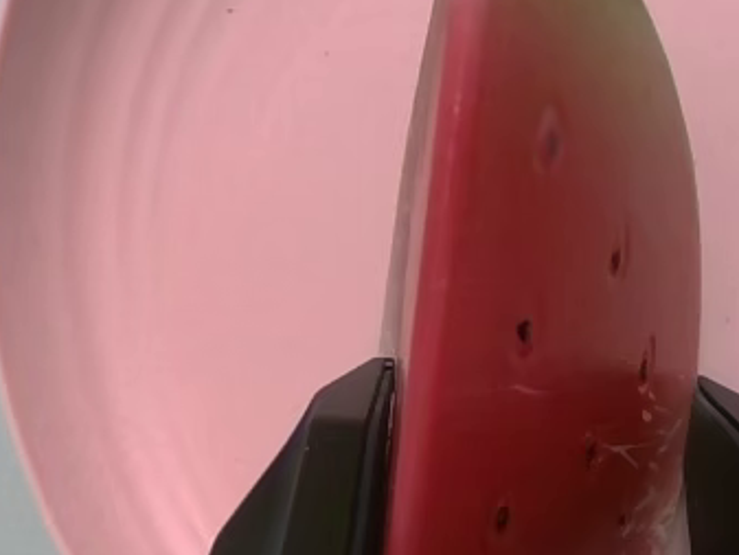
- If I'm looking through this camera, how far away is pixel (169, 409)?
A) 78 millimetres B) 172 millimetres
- B
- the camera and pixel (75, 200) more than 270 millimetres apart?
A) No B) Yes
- A
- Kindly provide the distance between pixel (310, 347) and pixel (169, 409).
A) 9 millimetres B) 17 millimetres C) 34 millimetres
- C
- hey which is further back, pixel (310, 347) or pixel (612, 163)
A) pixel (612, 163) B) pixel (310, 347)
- B
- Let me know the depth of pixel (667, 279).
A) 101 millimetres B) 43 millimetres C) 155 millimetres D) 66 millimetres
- A
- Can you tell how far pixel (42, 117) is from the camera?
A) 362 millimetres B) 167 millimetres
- B
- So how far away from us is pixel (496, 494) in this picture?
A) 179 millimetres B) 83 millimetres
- B
